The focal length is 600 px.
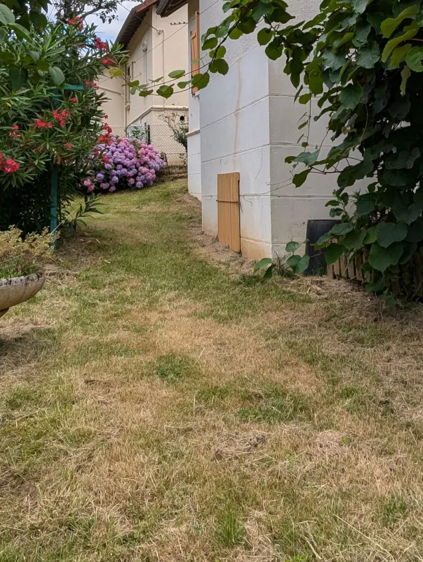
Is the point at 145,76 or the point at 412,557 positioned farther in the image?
the point at 145,76

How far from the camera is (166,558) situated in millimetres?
1736

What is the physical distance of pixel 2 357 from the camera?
3.52 meters

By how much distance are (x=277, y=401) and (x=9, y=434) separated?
110cm

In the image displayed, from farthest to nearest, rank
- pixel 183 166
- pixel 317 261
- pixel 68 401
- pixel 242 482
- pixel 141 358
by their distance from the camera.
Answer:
pixel 183 166, pixel 317 261, pixel 141 358, pixel 68 401, pixel 242 482

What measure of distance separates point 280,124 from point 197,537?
3.90m

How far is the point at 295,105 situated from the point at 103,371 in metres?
2.98

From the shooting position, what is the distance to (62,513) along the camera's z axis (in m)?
1.95

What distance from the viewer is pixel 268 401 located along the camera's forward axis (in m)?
2.76

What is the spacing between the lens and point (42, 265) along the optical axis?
557cm

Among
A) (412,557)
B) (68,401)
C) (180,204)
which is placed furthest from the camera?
(180,204)

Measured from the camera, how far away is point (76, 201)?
28.9 feet

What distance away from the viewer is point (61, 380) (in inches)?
121

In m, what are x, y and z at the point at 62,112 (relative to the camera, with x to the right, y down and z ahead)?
(-1.42, -1.62, 5.53)

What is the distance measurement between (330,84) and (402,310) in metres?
1.52

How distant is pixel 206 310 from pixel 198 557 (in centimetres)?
266

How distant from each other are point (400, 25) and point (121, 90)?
15758mm

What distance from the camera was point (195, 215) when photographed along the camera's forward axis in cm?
945

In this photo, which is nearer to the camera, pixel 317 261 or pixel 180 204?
pixel 317 261

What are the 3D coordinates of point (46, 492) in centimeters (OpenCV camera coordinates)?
(-52, 64, 207)

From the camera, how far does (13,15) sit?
151 centimetres

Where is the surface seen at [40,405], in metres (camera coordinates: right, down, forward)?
(-0.74, 0.51, 2.79)

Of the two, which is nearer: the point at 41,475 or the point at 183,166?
the point at 41,475
